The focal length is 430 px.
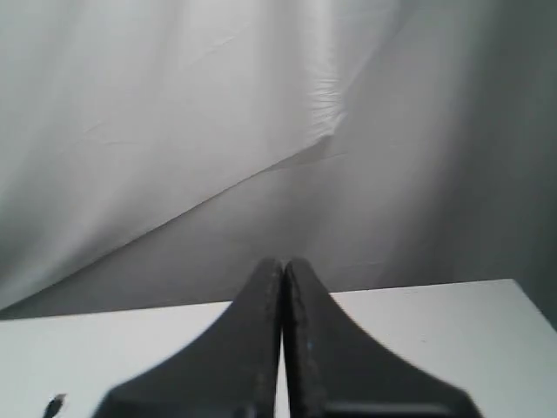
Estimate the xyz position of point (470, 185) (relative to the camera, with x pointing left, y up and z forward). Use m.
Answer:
(-0.342, 0.010, 0.767)

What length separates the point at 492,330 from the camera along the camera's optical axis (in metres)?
0.539

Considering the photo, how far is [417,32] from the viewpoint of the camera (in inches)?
27.09

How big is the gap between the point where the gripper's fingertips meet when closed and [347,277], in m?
0.775

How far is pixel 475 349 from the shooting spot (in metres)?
0.512

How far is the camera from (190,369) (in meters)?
0.063

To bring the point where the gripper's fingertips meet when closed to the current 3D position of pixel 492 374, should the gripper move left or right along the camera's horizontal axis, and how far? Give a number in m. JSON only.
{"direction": "right", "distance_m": 0.233}

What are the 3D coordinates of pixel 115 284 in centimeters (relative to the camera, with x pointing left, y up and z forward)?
(36.0, -20.5, 95.6)

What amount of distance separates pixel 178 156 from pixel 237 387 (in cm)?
79.3

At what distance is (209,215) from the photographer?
86.7 cm

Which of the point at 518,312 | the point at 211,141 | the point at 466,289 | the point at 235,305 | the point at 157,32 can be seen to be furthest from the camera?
the point at 211,141

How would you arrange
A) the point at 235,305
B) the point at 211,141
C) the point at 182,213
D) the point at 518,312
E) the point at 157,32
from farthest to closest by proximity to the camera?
the point at 182,213 → the point at 211,141 → the point at 157,32 → the point at 518,312 → the point at 235,305

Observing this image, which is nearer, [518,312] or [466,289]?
[518,312]

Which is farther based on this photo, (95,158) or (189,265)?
(189,265)

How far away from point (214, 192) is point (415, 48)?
443 mm

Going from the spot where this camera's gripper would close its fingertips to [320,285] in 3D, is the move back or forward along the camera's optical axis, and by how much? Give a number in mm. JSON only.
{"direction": "back", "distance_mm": 24}

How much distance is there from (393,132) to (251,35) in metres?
0.294

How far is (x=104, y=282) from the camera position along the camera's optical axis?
95.7cm

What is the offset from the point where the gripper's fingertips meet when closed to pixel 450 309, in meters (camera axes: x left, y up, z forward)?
(-0.233, -0.126, 0.467)

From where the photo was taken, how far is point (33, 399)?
531 mm

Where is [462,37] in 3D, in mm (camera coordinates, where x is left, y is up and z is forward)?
(-291, 244, 682)

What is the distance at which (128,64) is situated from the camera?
0.760 meters

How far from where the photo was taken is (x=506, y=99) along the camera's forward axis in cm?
70.7

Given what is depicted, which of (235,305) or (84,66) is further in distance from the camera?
(84,66)

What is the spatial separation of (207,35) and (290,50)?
142 millimetres

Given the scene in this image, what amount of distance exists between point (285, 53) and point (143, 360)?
20.43 inches

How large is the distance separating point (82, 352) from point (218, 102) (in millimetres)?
451
